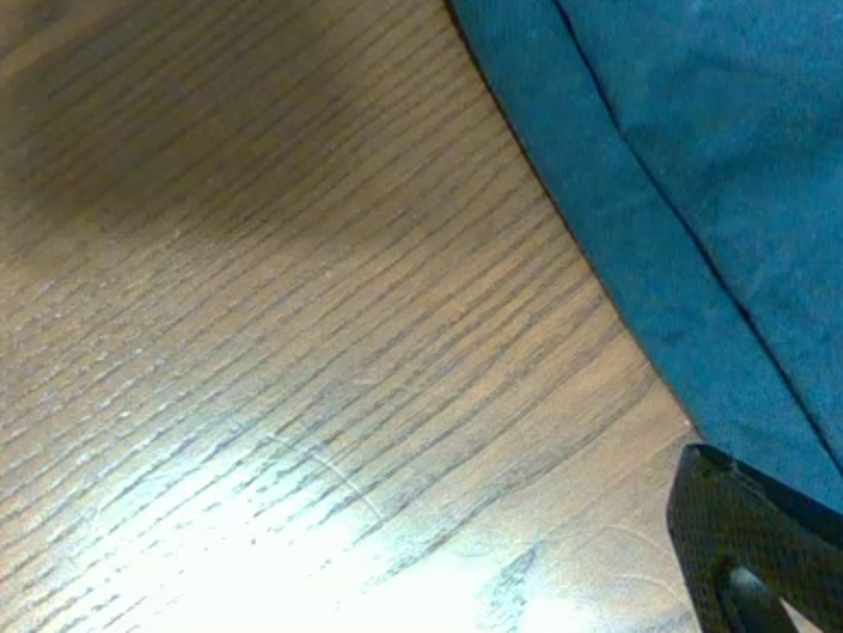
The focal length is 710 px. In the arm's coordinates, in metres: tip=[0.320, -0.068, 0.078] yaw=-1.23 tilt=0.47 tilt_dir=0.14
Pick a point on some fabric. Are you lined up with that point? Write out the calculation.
Fabric: at (742, 22)
Spot straight below the gripper: (286, 396)
Error right in the image ≈ 0.118 m
Error up in the image ≈ 0.098 m
Image right, in the arm's axes = (cos(yaw), sin(yaw)) = (cos(-1.23), sin(-1.23)) = (0.334, -0.942)
Image up, in the arm's axes = (-sin(yaw), cos(yaw)) = (0.942, 0.334)
Move = error right × image right + error up × image up = 0.118 × (0.334, -0.942) + 0.098 × (0.942, 0.334) = (0.132, -0.078) m
New position = tip + move = (0.320, -0.068) + (0.132, -0.078) = (0.452, -0.146) m
Distance to move = √(0.132² + (-0.078)²) = 0.153 m
Lined up (within 0.02 m)? 0.153 ≥ 0.02, so no
